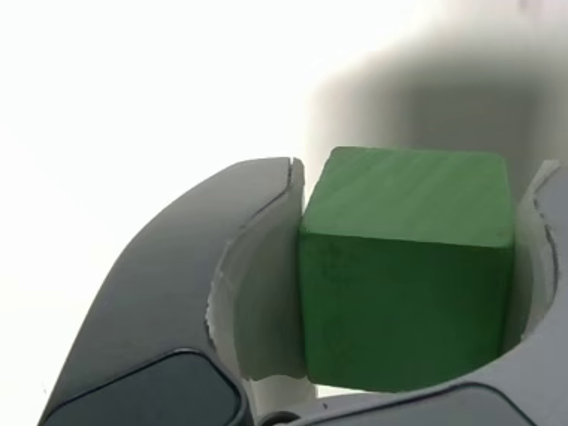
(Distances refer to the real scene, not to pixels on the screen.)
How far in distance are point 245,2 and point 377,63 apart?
0.164 ft

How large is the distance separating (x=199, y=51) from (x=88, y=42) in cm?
4.3

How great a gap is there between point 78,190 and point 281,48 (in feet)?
0.368

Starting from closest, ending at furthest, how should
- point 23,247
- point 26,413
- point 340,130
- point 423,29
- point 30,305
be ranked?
point 423,29 < point 340,130 < point 23,247 < point 30,305 < point 26,413

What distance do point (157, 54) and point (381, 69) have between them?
82mm

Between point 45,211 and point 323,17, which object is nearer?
point 323,17

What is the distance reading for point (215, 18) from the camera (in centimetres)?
20.5

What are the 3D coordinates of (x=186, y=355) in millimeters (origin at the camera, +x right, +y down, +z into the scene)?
(-12, 18, 75)

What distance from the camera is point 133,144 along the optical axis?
9.38 inches

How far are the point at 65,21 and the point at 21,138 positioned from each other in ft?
0.189

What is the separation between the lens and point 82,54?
222 mm

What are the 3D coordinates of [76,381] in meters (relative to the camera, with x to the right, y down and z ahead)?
(-0.026, 0.021, 0.073)

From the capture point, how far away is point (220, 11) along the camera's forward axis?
0.204 m

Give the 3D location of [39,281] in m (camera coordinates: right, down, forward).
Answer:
(-0.120, 0.034, 0.290)

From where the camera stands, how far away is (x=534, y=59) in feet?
0.632

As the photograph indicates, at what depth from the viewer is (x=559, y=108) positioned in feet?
0.655

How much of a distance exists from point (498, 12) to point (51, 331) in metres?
0.259

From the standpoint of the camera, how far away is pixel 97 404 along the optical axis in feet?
0.231

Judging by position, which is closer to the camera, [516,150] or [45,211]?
[516,150]

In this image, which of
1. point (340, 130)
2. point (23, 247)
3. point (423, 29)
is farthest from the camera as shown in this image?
point (23, 247)

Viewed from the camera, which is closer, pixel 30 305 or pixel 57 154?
pixel 57 154

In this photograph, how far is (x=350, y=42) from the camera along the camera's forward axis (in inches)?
7.92

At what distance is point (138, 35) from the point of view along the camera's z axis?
0.701ft
